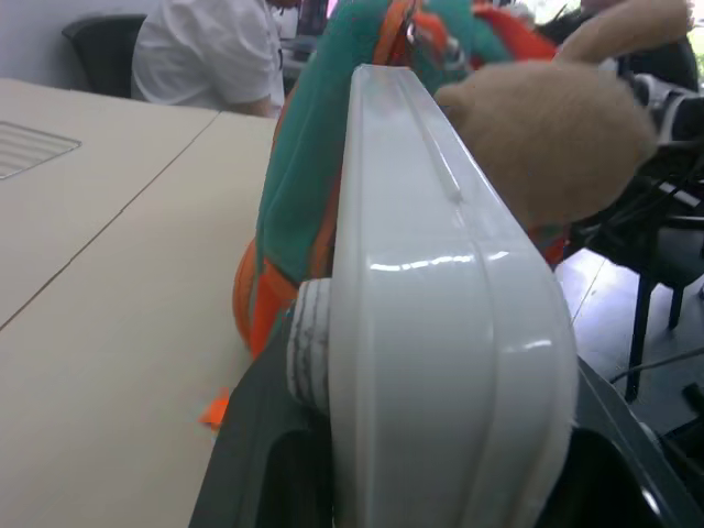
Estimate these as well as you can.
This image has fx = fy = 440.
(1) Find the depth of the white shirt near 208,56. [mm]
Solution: About 954 millimetres.
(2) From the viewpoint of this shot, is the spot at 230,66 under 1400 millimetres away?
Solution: Yes.
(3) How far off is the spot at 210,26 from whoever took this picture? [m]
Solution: About 0.929 metres.
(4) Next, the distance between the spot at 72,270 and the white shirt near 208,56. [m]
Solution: About 0.750 metres.
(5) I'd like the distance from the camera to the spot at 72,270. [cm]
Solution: About 37.3 centimetres.
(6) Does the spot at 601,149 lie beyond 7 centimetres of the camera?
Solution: Yes.
